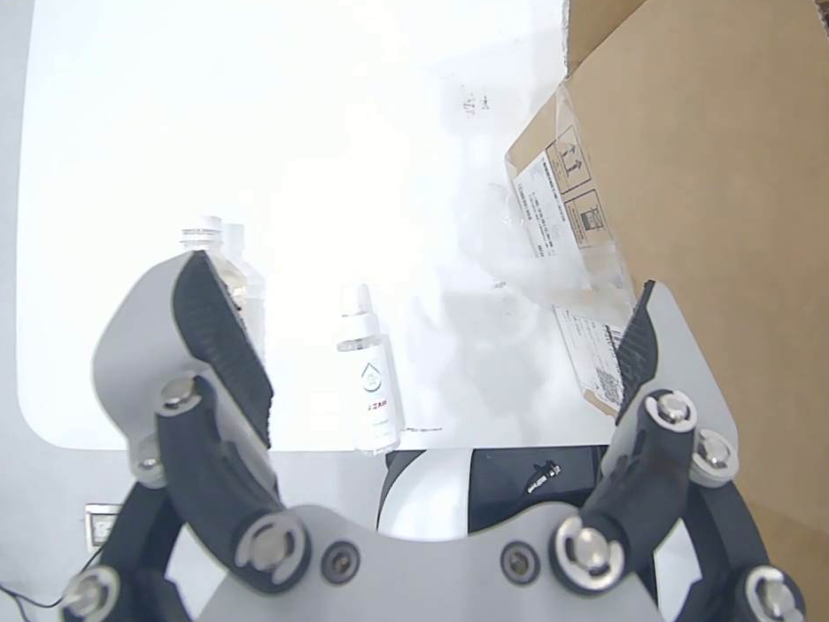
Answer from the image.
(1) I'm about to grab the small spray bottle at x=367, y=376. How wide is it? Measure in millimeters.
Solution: Approximately 39 millimetres
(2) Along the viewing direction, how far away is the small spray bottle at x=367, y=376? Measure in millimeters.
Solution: Approximately 337 millimetres
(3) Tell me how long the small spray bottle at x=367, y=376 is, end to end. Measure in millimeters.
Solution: Approximately 137 millimetres
